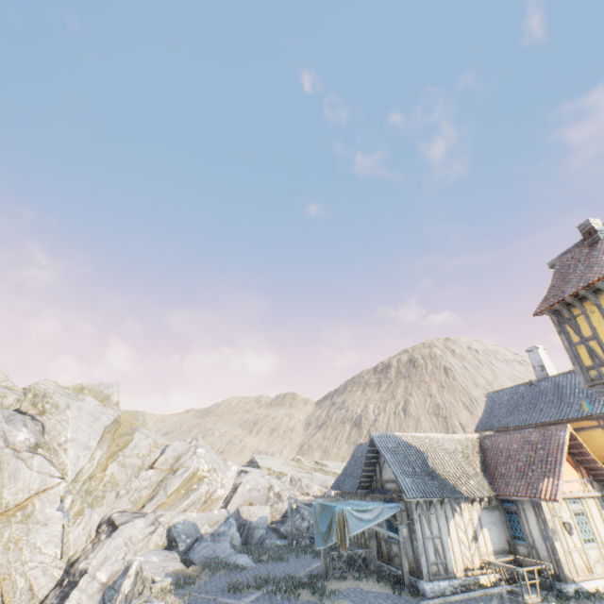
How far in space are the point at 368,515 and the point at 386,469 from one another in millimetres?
3508

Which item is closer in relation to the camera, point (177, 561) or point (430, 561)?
point (430, 561)

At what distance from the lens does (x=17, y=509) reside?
18.0 metres

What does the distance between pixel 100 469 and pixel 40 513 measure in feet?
15.5

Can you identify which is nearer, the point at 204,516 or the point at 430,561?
the point at 430,561

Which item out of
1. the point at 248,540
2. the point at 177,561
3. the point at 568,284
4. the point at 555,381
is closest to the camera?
the point at 568,284

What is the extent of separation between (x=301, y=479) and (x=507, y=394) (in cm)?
1977

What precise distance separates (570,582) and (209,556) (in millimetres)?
17468

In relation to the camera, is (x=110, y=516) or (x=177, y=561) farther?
(x=110, y=516)

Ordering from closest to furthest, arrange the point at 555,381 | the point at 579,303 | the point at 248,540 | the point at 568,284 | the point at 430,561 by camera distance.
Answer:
the point at 579,303 < the point at 568,284 < the point at 430,561 < the point at 555,381 < the point at 248,540

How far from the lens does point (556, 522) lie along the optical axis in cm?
1345

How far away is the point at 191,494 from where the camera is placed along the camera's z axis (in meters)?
22.6

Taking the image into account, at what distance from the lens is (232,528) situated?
2028 centimetres

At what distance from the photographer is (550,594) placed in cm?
1196

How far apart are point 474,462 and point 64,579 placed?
79.6ft

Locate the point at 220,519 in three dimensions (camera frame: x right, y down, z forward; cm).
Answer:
(-567, 1512, 2098)

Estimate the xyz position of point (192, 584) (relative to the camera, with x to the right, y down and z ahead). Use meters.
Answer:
(-5.14, 13.32, 14.23)

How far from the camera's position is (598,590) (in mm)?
11992

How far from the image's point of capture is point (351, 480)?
812 inches

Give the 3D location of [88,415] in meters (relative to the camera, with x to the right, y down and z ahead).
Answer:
(-17.67, 9.40, 24.97)

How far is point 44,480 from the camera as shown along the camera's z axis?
19.6 metres

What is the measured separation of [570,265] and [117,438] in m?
33.8

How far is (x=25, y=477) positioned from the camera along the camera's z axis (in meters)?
19.1
